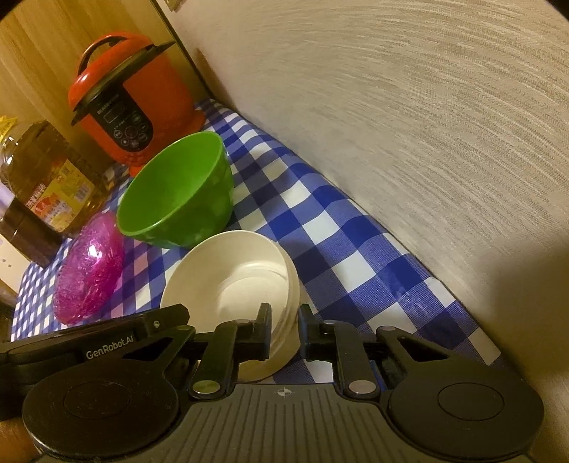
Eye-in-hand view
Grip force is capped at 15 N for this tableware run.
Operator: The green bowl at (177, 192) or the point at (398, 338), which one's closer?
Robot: the point at (398, 338)
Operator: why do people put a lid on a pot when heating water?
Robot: It keeps the heat in, so the water boils faster.
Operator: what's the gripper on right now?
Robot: Its black fingers are at the rim of a white bowl.
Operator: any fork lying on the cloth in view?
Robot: No, there's no fork in view.
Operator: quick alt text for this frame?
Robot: Gripper at tableware on a checkered cloth
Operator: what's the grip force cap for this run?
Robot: 15 N
